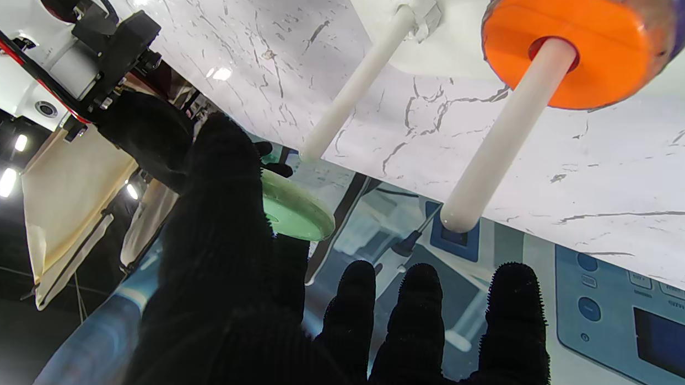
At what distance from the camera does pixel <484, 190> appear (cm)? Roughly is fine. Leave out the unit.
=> 8
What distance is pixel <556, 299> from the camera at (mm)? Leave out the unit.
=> 419
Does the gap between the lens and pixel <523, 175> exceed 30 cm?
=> No
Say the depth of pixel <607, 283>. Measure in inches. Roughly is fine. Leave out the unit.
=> 16
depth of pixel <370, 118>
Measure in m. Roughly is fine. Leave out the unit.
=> 0.30
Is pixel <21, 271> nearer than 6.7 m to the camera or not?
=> Yes
